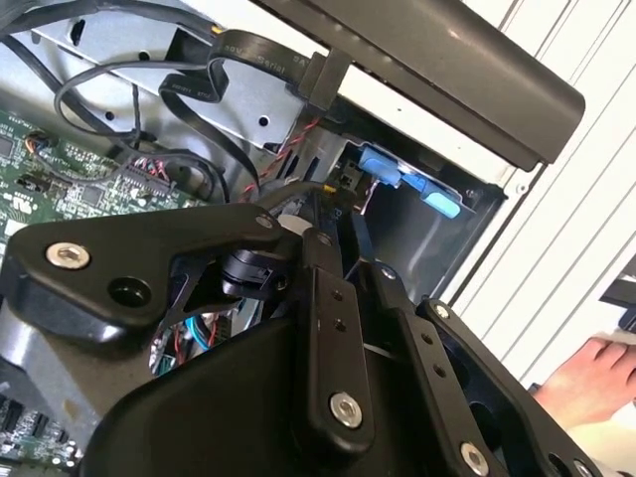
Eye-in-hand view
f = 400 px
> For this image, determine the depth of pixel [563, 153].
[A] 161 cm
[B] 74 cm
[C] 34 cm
C
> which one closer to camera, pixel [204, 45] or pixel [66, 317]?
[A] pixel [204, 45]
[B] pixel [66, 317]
B
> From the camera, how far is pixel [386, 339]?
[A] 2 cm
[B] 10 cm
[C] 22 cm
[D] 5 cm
B
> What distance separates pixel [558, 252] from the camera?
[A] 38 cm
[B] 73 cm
A
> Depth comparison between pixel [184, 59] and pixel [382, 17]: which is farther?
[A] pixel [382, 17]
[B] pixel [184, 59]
B
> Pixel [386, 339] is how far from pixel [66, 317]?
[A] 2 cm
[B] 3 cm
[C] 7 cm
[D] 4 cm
C
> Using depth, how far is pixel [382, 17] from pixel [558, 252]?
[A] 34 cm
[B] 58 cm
A
